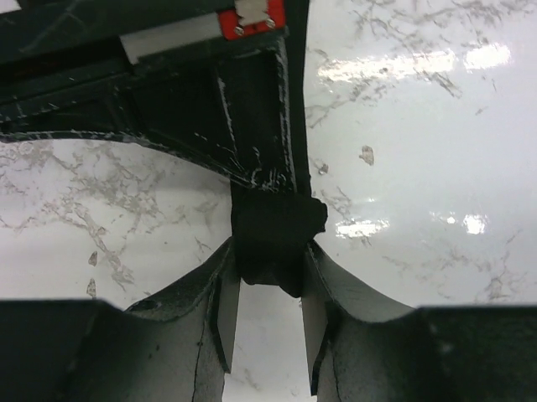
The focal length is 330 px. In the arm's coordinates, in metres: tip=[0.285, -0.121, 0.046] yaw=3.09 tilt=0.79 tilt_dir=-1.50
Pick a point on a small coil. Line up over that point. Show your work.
Small coil: at (275, 228)
Going straight down, the gripper lands at: (269, 243)
Error right in the image: about 0.005 m
Error up in the image: about 0.009 m
Image right, in the arm's axes = (cos(yaw), sin(yaw)) = (cos(3.09), sin(3.09)) = (-0.999, 0.052)
Image up, in the arm's axes = (-sin(yaw), cos(yaw)) = (-0.052, -0.999)
Move = error right * image right + error up * image up = 0.005 * (-0.999, 0.052) + 0.009 * (-0.052, -0.999) = (-0.005, -0.009) m
Goal = tip + move = (0.285, -0.121) + (-0.005, -0.009) = (0.280, -0.130) m
Distance to move = sqrt((-0.005)^2 + (-0.009)^2) = 0.010 m
Already lined up (within 0.02 m)? 0.010 < 0.02, so yes
